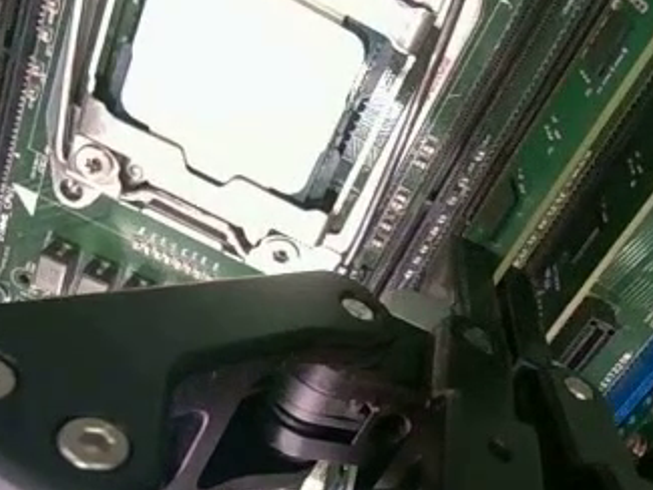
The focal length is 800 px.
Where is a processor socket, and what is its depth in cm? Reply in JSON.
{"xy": [272, 35], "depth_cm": 15.7}
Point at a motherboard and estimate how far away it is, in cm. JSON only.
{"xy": [473, 45], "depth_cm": 15.9}
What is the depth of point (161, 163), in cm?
17.5
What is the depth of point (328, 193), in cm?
17.7
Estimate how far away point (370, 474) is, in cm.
11.1
